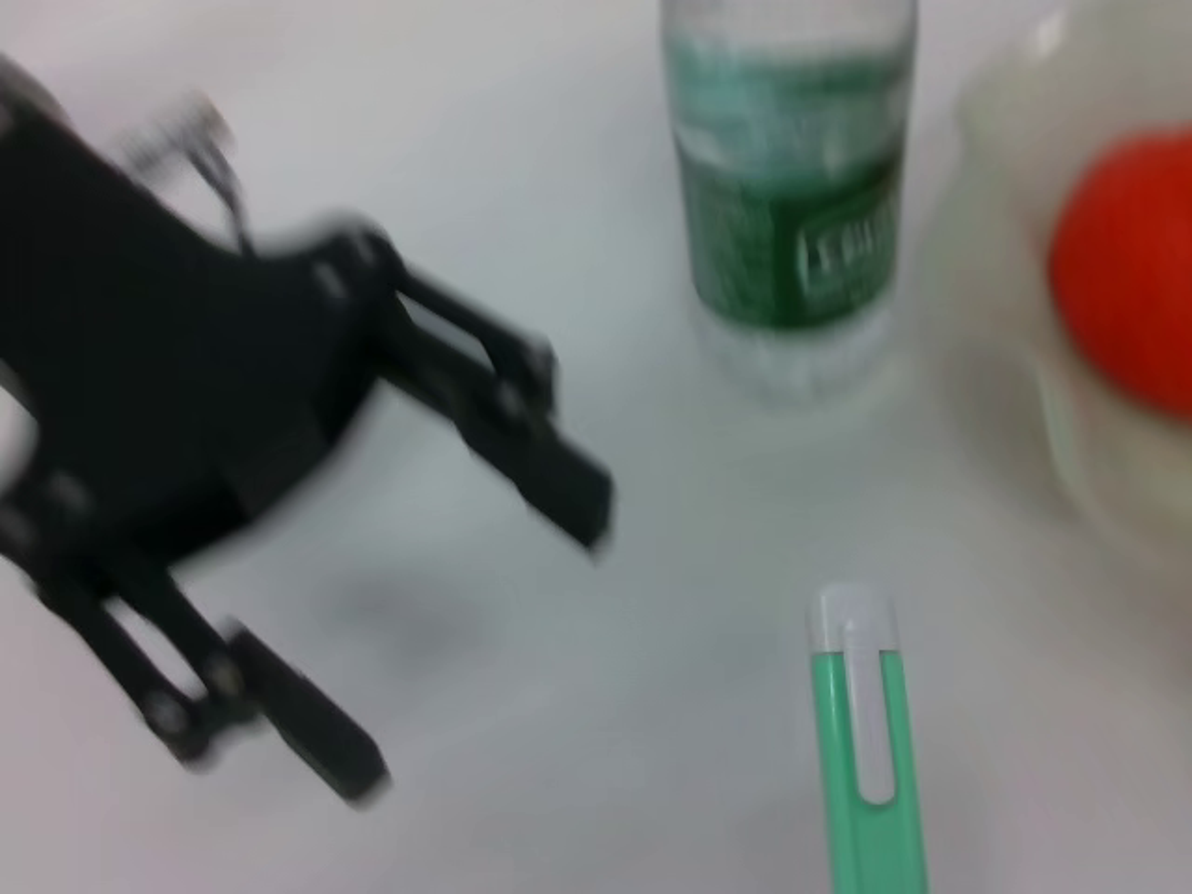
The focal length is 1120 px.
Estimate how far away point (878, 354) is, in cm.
33.4
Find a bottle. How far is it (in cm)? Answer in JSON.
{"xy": [788, 88], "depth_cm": 24.9}
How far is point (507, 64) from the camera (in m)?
0.440
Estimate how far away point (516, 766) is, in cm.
28.0
